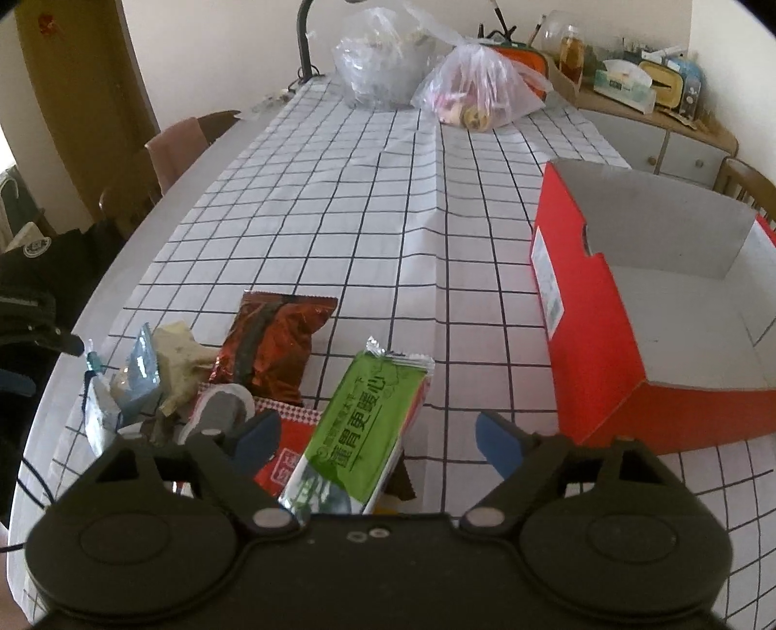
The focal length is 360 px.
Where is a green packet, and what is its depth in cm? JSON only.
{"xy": [343, 469], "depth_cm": 17.4}
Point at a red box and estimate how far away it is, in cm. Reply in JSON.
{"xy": [655, 274], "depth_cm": 30.3}
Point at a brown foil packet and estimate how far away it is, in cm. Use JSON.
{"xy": [265, 351], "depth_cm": 22.9}
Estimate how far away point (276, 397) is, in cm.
22.6
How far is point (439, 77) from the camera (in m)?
0.513
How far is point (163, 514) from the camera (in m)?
0.050
